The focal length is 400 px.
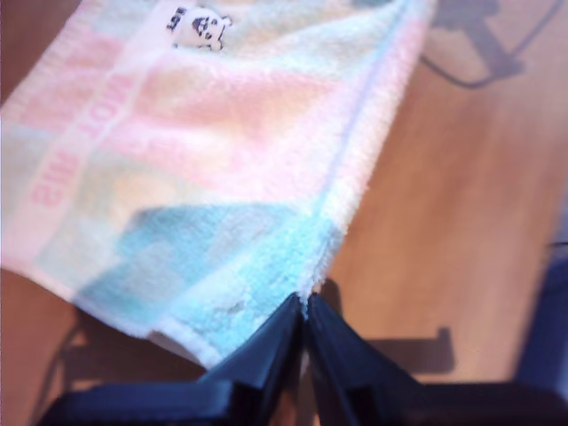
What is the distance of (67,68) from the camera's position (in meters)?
0.241

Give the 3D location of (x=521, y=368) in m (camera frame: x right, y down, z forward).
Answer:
(0.110, 0.071, 0.191)

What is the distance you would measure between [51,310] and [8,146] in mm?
96

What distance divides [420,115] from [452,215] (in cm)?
6.0

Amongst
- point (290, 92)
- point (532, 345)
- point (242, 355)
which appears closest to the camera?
point (242, 355)

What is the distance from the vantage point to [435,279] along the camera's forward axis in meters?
0.204

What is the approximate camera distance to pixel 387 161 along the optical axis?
223mm

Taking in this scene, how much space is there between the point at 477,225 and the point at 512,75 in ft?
0.314

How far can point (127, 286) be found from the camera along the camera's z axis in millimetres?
199

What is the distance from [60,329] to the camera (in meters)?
0.201

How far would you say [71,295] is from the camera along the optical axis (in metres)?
0.198

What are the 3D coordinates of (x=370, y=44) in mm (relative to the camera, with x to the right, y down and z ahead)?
(46, -99, 231)

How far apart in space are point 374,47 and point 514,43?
0.287 feet

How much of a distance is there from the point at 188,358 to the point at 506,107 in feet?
0.717

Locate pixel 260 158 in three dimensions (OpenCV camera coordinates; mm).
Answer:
(-16, -32, 215)

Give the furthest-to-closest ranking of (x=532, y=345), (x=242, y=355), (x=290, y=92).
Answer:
(x=290, y=92) → (x=532, y=345) → (x=242, y=355)

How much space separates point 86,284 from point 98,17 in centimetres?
16.7

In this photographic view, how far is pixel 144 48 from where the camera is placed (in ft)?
0.787

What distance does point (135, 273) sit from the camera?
200 millimetres

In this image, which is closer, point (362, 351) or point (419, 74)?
point (362, 351)

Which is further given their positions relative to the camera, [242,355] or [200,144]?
[200,144]

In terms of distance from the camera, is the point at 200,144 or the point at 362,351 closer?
the point at 362,351

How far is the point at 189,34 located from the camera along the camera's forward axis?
24.3 cm
